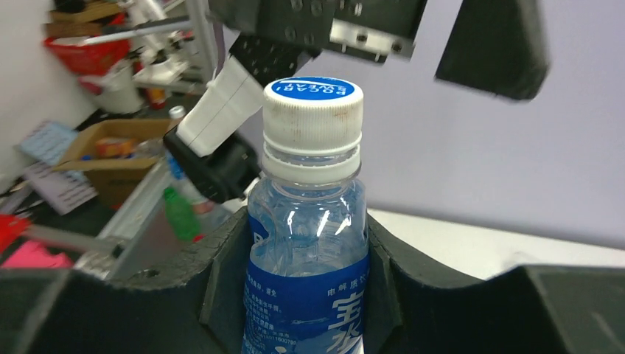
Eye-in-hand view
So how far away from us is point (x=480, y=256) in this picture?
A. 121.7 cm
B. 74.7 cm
B
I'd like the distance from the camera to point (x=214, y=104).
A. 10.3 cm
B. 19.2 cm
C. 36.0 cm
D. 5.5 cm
C
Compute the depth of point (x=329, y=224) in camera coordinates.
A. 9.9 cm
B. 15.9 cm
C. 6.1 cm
A
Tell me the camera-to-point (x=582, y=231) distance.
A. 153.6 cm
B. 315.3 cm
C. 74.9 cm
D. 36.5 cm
C
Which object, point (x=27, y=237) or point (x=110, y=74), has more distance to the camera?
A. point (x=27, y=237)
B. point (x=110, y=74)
B
